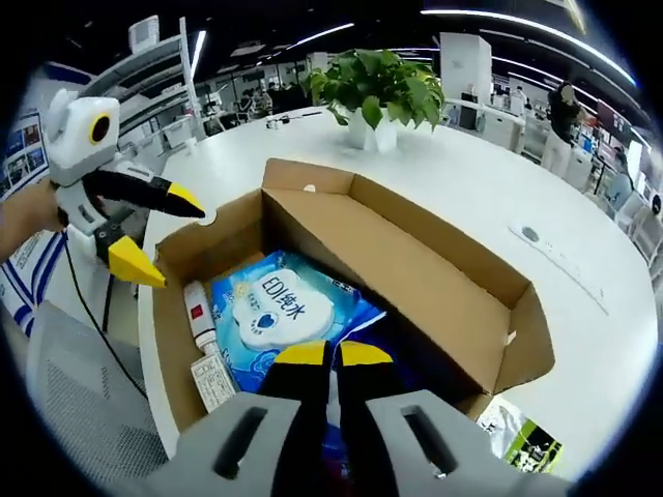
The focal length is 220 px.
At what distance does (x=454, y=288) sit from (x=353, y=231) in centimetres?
11.1

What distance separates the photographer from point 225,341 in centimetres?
15.1

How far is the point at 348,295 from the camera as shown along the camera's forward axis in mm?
150

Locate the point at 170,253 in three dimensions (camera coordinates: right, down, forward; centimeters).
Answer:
(-19.2, 1.0, 20.7)

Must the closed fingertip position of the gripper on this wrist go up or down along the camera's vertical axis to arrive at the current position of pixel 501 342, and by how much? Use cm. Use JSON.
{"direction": "down", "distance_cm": 1.8}

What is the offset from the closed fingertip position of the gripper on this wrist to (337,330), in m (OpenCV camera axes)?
(-0.008, 0.001, 0.007)

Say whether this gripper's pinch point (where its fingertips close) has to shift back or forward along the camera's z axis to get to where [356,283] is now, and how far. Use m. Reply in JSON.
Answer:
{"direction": "forward", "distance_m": 0.020}

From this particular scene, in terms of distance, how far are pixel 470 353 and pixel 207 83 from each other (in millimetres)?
7048

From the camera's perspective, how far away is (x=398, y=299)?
5.08 inches

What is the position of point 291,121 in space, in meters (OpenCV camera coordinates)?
(-0.221, -0.663, 1.029)

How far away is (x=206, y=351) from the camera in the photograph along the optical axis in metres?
0.16

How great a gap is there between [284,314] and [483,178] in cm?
52.1

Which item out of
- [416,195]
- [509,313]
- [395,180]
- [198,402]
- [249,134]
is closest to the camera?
[198,402]

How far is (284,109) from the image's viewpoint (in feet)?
9.62

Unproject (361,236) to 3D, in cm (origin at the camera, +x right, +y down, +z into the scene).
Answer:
(2.7, -0.8, 20.4)

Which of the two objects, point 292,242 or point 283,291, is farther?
point 292,242

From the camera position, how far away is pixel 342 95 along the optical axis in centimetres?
43.5

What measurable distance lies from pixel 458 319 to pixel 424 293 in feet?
0.11

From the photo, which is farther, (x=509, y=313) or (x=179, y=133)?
(x=179, y=133)

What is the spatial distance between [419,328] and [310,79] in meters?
0.59

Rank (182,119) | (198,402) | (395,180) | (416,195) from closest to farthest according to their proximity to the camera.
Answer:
(198,402) < (416,195) < (395,180) < (182,119)

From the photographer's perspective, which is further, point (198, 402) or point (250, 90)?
point (250, 90)

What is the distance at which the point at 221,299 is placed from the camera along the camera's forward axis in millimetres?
192

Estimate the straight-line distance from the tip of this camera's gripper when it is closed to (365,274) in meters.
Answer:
0.04

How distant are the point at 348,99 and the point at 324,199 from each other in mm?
330

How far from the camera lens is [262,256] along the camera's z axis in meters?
0.29

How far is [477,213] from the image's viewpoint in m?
0.32
